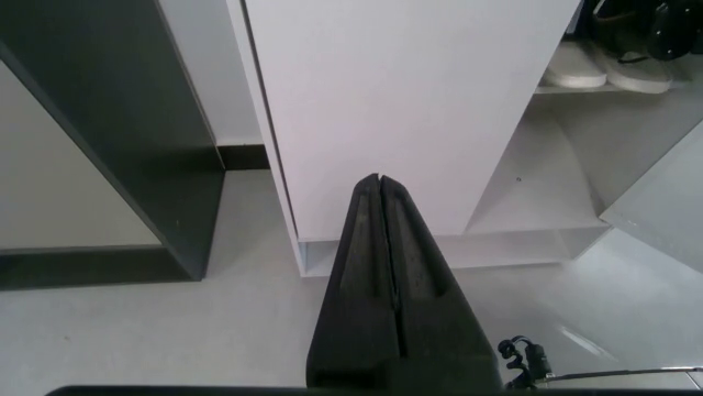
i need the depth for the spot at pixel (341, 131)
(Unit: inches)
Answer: 14.6 inches or so.
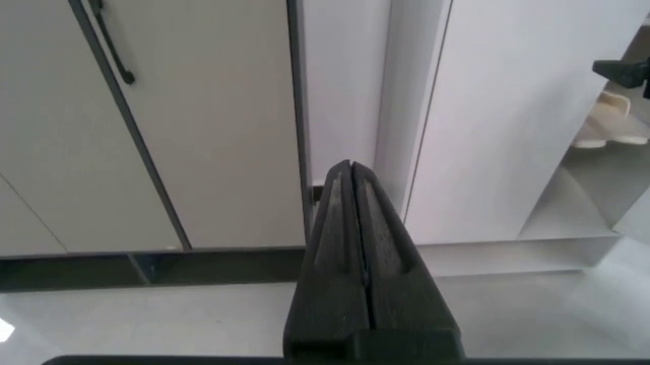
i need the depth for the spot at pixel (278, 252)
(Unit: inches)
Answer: 32.3 inches or so.
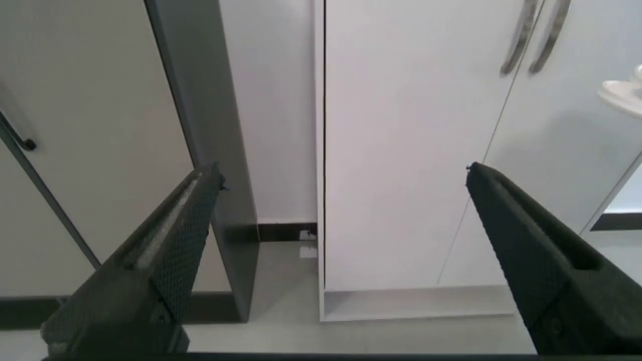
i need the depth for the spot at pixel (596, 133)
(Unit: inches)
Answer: 18.5 inches or so.
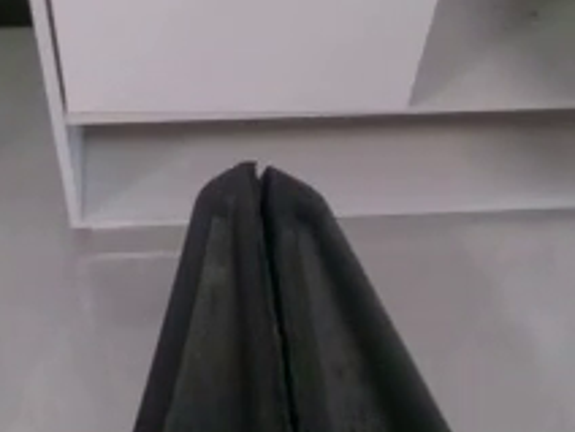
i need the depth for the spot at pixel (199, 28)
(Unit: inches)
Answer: 22.9 inches or so.
